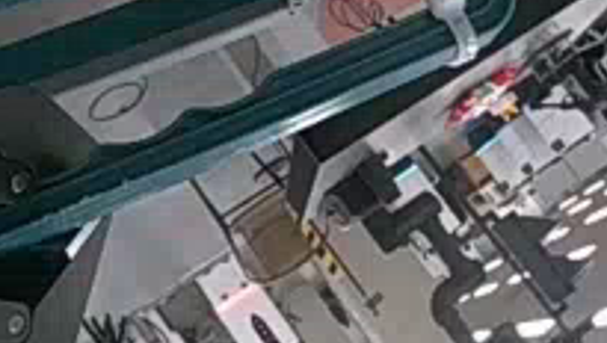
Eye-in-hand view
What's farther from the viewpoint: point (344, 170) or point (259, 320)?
point (259, 320)

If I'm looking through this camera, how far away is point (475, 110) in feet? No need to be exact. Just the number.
6

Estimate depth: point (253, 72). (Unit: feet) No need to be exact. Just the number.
6

